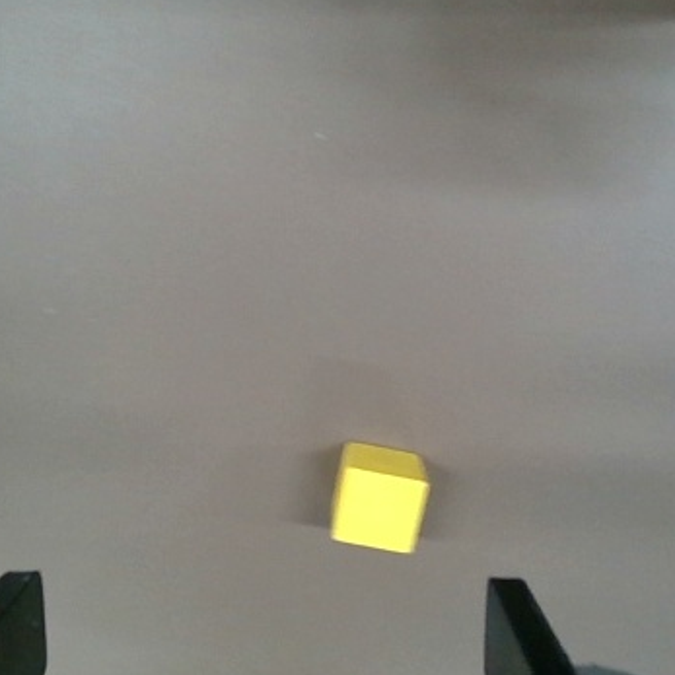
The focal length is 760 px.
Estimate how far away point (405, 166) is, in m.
0.469
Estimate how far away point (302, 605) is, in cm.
53.3
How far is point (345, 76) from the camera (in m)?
0.460
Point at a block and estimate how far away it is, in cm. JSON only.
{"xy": [384, 500], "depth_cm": 46.5}
